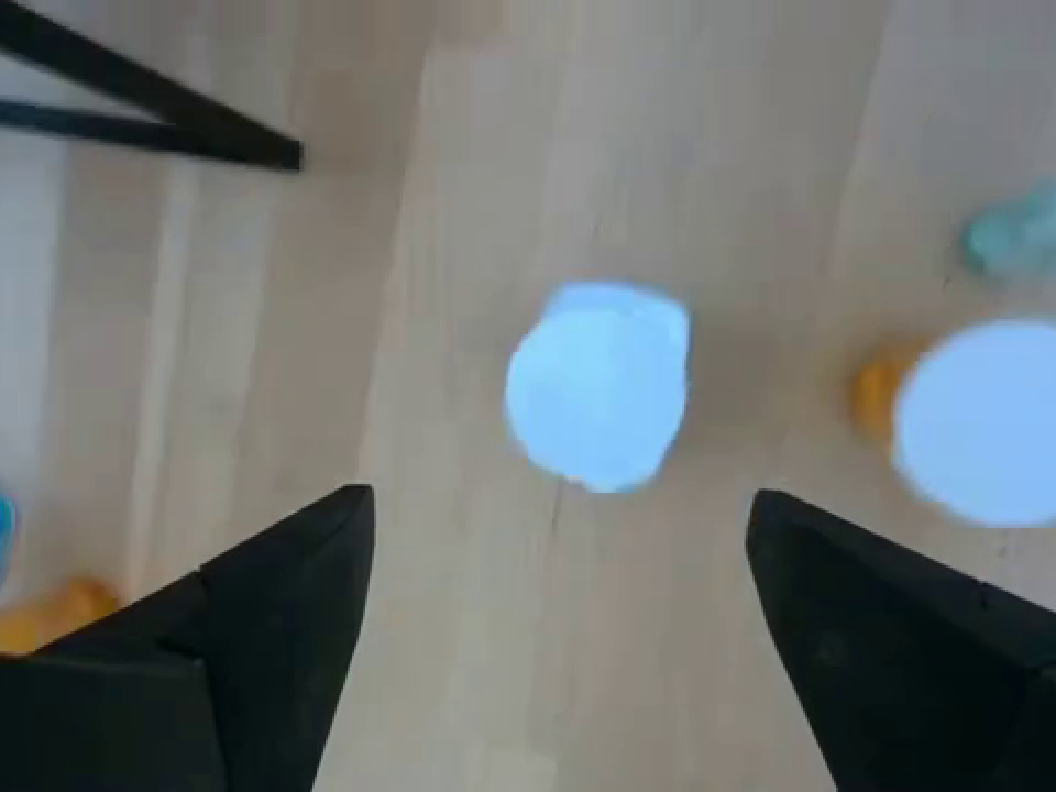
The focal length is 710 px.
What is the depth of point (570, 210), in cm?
23.2
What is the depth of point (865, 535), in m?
0.084
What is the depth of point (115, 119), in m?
0.265
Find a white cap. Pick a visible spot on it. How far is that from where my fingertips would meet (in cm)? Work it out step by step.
Where the fingertips would meet: at (565, 527), depth ≈ 11.0 cm
White cap: at (1013, 405), depth ≈ 15.1 cm
Forward = object depth − fingertip depth = 15.1 − 11.0 = 4.1 cm
Right of the fingertips ≈ 10.0 cm
Down from the fingertips ≈ -1.8 cm
Straight-line distance = √(forward² + right² + down²) = √(4.1² + 10.0² + (-1.8)²) = 11.0 cm
